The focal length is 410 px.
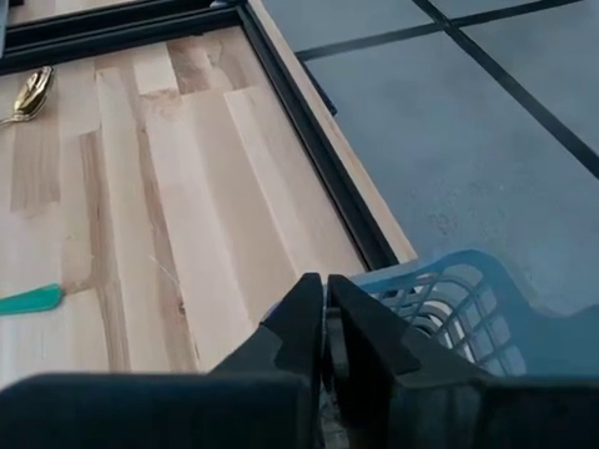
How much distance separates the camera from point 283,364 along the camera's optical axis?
6.1 cm

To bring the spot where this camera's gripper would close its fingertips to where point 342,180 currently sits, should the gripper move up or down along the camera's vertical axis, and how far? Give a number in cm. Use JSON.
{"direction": "up", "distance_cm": 5.4}

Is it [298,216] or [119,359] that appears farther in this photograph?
[298,216]

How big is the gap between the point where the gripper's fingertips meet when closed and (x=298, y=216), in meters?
0.22

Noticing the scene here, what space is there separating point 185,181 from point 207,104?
3.92 inches

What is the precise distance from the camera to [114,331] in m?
0.28

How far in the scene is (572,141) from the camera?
1.30 metres

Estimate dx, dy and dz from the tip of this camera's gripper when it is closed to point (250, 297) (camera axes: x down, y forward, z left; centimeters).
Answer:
(3.5, 18.4, 4.3)

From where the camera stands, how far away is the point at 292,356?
64mm

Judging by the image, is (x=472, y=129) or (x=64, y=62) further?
(x=472, y=129)

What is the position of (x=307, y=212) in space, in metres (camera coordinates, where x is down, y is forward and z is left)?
(-0.010, 0.331, -0.006)

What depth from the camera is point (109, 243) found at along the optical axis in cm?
32.2

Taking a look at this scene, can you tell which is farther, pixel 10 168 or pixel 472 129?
pixel 472 129

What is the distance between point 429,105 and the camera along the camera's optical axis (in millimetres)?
1408

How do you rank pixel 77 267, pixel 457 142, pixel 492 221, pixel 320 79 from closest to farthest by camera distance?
pixel 77 267, pixel 492 221, pixel 457 142, pixel 320 79

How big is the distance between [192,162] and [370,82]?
4.114 ft

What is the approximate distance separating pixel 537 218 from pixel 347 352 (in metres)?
1.25

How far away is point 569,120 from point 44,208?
5.020 feet

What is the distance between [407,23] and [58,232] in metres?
1.70

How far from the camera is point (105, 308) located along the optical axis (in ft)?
0.96

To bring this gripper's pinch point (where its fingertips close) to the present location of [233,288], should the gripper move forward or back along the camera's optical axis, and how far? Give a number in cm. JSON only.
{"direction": "forward", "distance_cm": 18.8}

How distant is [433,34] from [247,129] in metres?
1.52

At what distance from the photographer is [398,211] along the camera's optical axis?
1179 mm

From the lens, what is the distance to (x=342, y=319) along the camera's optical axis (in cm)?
8.7

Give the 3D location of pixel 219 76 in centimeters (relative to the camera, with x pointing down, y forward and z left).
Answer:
(-15.8, 42.9, 8.6)

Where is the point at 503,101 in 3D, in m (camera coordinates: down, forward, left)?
(-0.423, 1.405, -0.699)

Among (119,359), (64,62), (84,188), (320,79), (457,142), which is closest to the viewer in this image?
(119,359)
